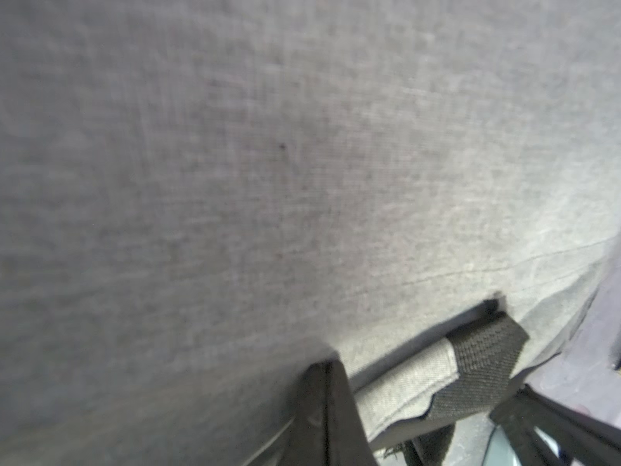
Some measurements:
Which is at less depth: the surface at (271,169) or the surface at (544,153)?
the surface at (271,169)
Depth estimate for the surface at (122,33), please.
4.3 cm
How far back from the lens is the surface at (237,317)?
7.0 cm
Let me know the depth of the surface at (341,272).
7.9 cm
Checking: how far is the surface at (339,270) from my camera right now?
7.8 cm
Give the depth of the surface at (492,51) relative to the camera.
6.6 cm
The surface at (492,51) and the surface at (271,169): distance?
6.4 cm
